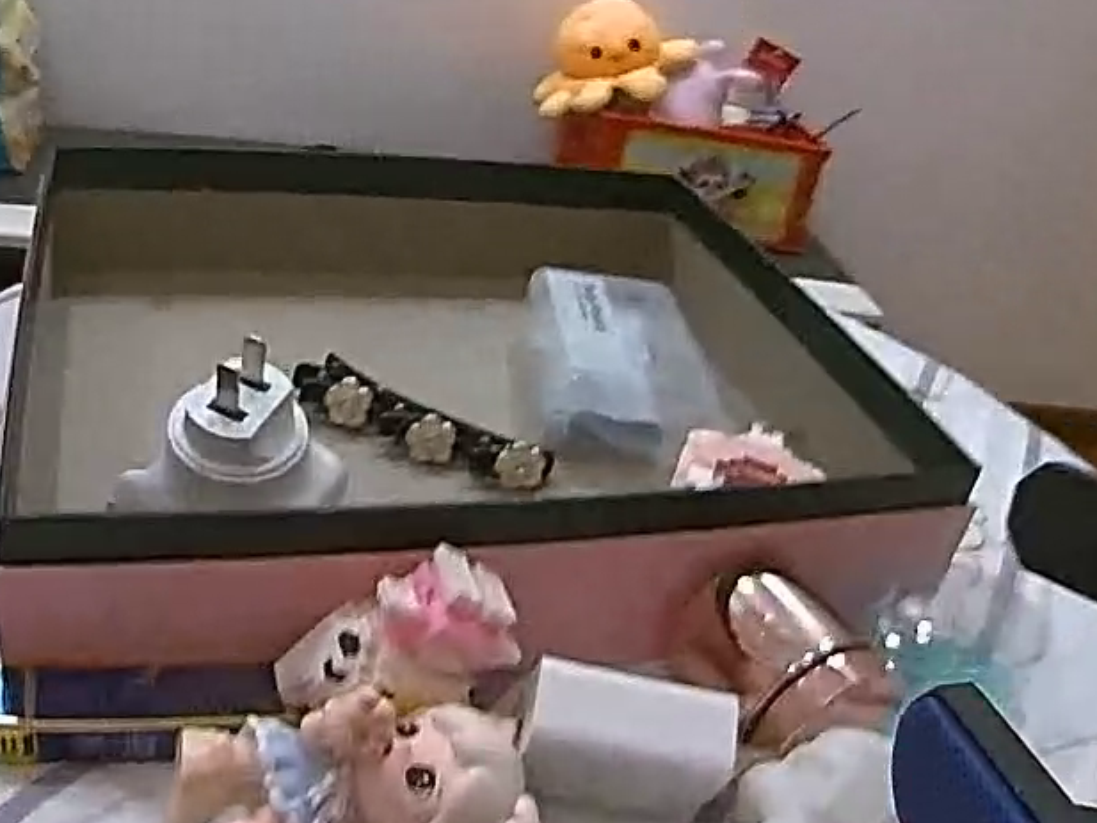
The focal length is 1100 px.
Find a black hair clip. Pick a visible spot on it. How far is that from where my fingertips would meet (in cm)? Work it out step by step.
Where the fingertips would meet: at (432, 664), depth ≈ 13.1 cm
Black hair clip: at (333, 390), depth ≈ 36.6 cm
Forward = object depth - fingertip depth = 36.6 - 13.1 = 23.5 cm
Right of the fingertips ≈ -3.3 cm
Down from the fingertips ≈ -3.1 cm
Total distance = sqrt(forward^2 + right^2 + down^2) = sqrt(23.5^2 + (-3.3)^2 + (-3.1)^2) = 23.9 cm
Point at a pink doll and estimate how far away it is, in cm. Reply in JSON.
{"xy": [441, 800], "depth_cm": 21.6}
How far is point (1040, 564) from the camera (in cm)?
15.4
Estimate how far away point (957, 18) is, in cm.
151.6
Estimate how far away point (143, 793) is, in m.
0.236
